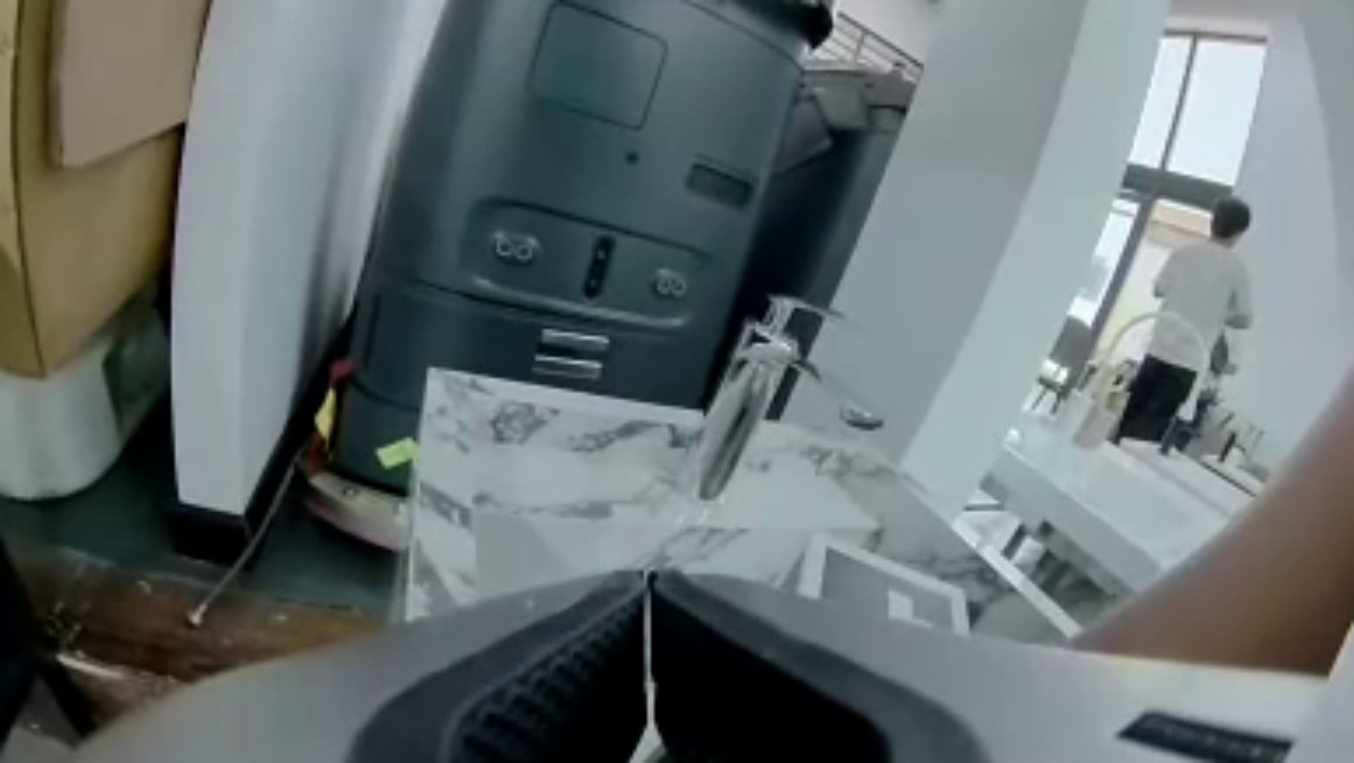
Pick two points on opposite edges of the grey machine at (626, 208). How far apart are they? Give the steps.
Actual size: about 54.3 cm
Endpoints: (394, 152), (761, 241)
Apparent size = sqrt((761 - 394)^2 + (241 - 152)^2) = 378 px
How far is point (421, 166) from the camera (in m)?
0.643
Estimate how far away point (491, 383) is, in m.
0.391
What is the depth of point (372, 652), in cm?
6.8
